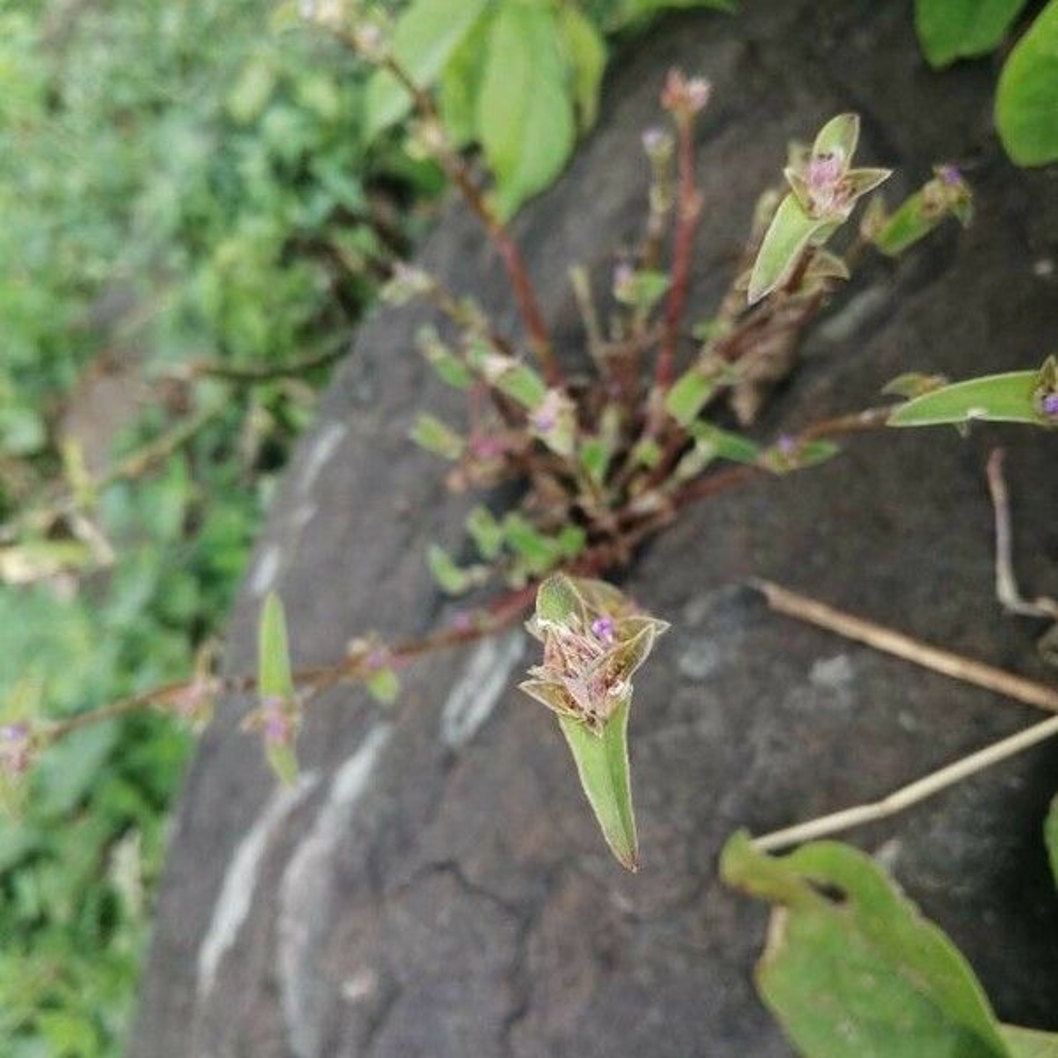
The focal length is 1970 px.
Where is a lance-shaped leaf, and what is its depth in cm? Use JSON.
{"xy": [277, 690], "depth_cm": 32.8}
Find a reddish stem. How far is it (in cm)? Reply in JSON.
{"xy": [679, 253], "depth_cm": 36.7}
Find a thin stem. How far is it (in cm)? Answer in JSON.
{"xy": [314, 676], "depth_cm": 34.7}
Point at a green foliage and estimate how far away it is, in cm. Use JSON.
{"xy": [595, 690], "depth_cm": 24.7}
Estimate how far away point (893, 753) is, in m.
0.336
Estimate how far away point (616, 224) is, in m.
0.424
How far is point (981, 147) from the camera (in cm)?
36.6
